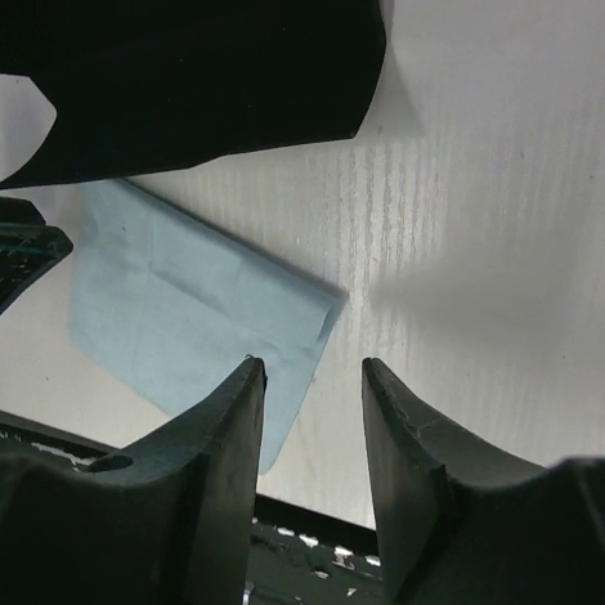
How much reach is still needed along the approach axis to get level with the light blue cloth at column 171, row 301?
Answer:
0.067 m
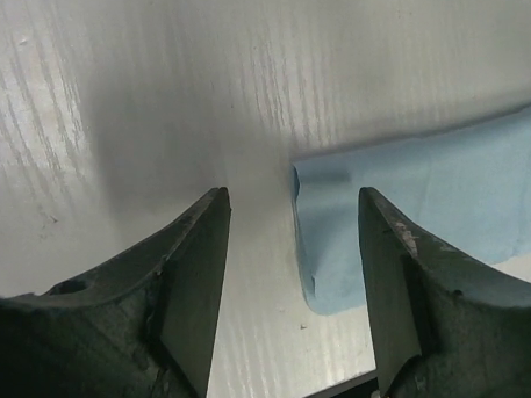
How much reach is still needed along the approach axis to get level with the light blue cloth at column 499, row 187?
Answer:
0.024 m
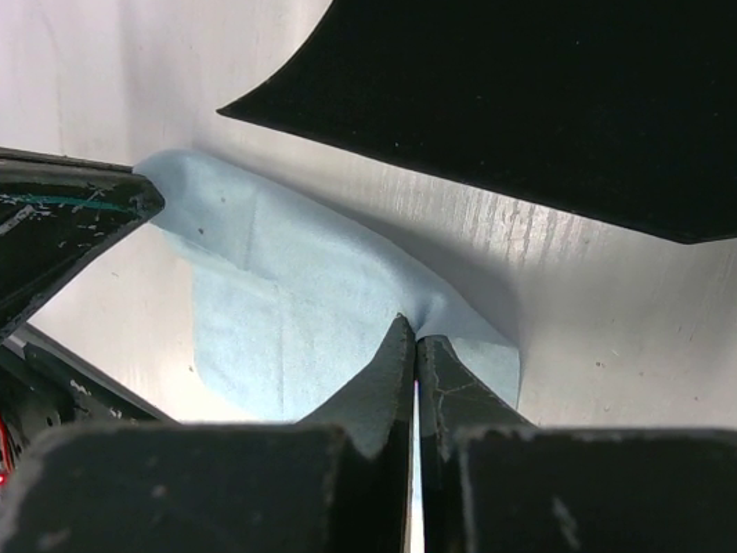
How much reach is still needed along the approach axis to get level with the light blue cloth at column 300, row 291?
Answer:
0.026 m
